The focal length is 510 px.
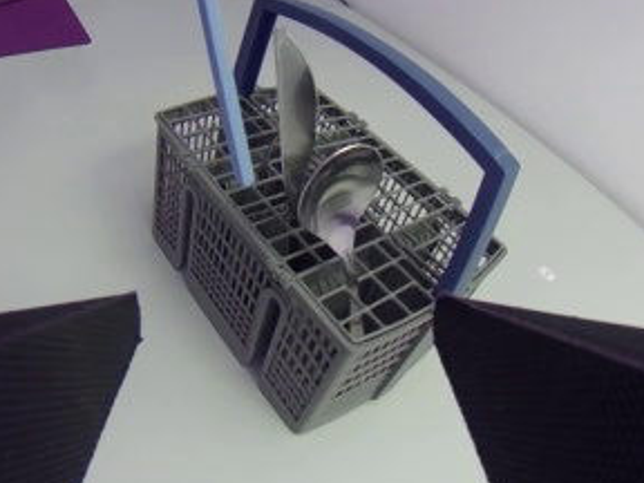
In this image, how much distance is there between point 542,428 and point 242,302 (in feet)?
0.869

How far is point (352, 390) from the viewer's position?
0.307 m

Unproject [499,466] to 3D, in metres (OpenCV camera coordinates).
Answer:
(0.031, 0.040, 0.080)

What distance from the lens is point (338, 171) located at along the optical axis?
0.207 m

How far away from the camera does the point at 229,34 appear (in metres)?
0.740

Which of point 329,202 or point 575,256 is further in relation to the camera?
point 575,256

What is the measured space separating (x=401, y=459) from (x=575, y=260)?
13.62 inches

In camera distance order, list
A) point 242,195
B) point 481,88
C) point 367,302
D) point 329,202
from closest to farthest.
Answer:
point 329,202, point 367,302, point 242,195, point 481,88

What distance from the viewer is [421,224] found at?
12.59 inches

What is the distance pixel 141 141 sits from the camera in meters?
0.500

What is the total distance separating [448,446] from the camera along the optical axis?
34.5 cm

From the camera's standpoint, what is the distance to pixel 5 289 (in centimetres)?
33.3

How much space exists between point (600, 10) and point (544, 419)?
2.436 ft

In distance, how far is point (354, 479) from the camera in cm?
31.1

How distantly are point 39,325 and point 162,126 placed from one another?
0.941 ft

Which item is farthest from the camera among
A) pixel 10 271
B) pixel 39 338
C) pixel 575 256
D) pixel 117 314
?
pixel 575 256

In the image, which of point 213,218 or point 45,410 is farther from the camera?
point 213,218

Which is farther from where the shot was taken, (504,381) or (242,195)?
(242,195)

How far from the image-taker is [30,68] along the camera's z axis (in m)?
0.541

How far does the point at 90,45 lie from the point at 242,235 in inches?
19.79

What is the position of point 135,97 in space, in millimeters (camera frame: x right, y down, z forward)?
(-220, -167, 553)

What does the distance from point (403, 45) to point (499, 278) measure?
0.572 m

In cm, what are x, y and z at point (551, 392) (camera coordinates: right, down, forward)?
(3.3, 2.3, 6.7)
